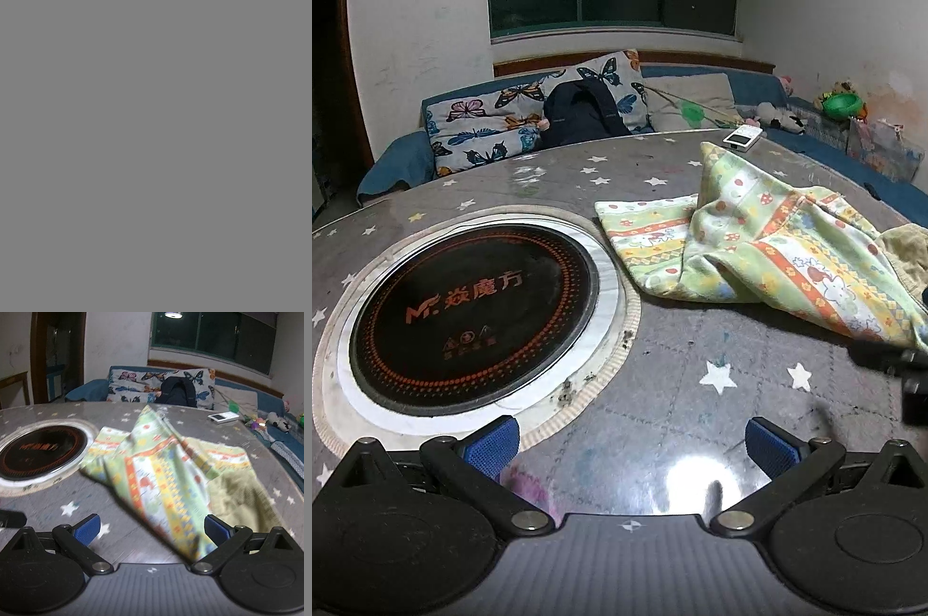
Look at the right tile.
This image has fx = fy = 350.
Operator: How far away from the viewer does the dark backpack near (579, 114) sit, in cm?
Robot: 134.6
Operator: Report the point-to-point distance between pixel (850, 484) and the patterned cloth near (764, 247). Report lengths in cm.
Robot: 19.9
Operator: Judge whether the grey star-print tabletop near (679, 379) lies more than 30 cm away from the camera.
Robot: No.
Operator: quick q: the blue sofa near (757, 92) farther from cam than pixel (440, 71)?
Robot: Yes.
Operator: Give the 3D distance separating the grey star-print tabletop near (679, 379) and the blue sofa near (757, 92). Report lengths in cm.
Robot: 240.4
